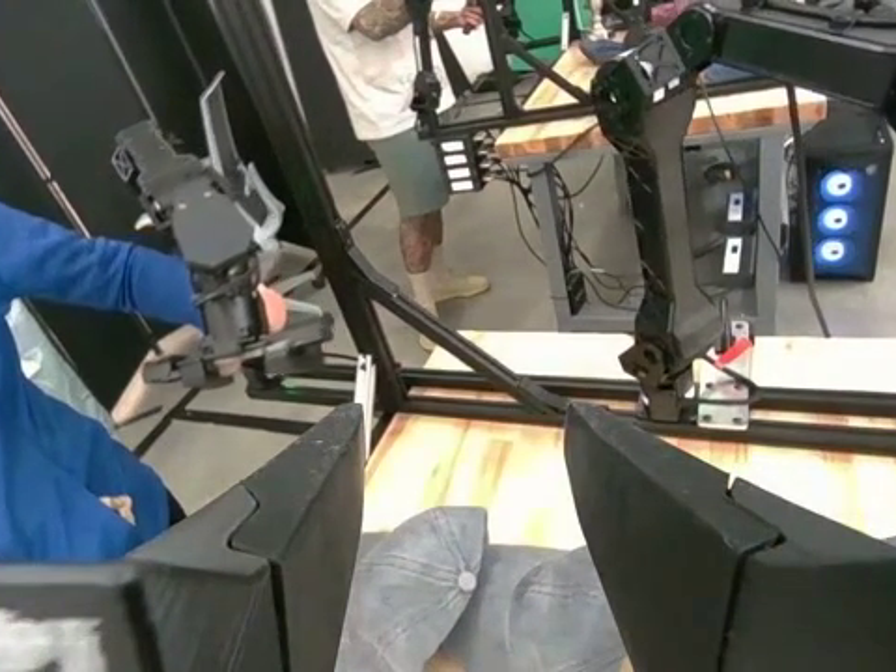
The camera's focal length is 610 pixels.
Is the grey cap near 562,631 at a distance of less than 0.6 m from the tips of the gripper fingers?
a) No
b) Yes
b
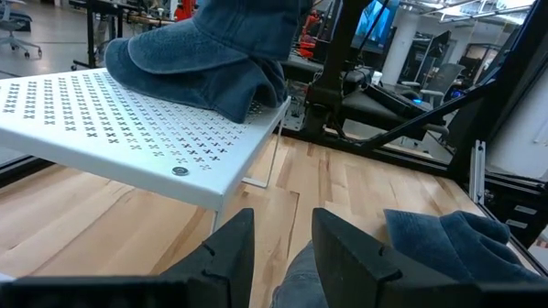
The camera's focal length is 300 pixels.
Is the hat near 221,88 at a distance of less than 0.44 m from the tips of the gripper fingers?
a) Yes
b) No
a
